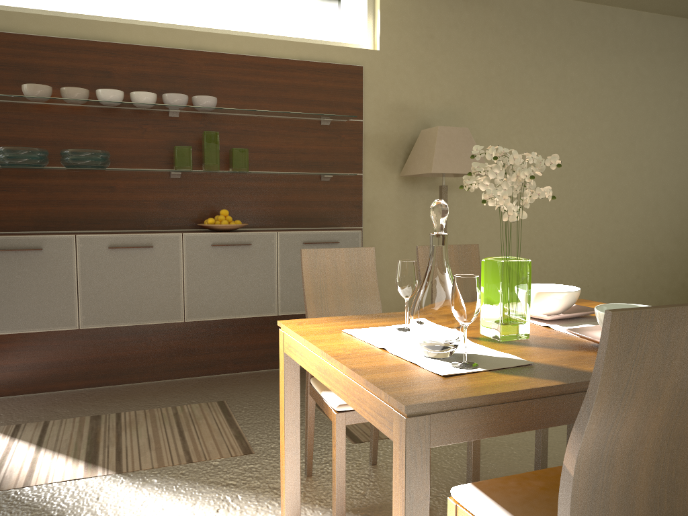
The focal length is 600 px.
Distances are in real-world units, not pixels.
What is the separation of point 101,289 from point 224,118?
1421 mm

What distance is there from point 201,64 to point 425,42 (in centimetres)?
178

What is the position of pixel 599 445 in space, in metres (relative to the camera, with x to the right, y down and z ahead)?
(0.50, 0.36, 1.16)

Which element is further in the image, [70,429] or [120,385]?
[120,385]

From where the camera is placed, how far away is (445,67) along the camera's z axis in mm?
4779

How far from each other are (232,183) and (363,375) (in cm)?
296

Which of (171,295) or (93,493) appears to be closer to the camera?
(93,493)

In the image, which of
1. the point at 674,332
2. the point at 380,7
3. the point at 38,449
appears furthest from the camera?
the point at 380,7

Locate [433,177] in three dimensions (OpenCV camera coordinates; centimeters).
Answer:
(73, -65, 482)

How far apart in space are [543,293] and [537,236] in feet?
10.8

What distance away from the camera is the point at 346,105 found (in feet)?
14.6

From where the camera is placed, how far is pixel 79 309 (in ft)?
11.7

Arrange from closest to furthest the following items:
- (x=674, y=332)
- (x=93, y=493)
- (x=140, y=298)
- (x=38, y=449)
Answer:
(x=674, y=332) < (x=93, y=493) < (x=38, y=449) < (x=140, y=298)

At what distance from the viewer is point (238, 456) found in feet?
9.44

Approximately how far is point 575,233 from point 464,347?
4296 millimetres

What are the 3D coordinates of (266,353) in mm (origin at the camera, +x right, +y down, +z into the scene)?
(-570, 698, 4377)

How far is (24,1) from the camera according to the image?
377cm

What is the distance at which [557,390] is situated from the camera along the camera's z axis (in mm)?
1385

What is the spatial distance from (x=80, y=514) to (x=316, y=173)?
2554 millimetres

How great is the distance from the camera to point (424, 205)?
15.8 feet

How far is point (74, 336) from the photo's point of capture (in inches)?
153

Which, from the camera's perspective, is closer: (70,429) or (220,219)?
(70,429)

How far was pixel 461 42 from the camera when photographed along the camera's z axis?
4818mm
